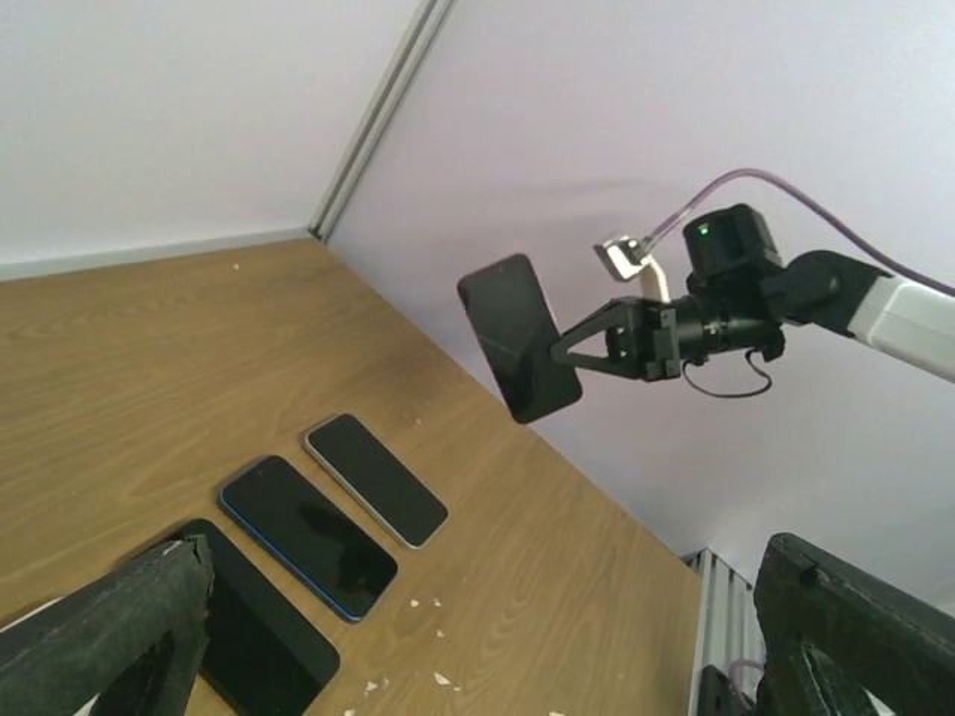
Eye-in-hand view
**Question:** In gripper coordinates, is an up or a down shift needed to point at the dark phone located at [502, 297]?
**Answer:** Down.

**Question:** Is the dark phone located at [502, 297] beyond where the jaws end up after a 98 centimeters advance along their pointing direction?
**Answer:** No.

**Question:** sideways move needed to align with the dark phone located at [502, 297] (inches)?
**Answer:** 0.9 inches right.

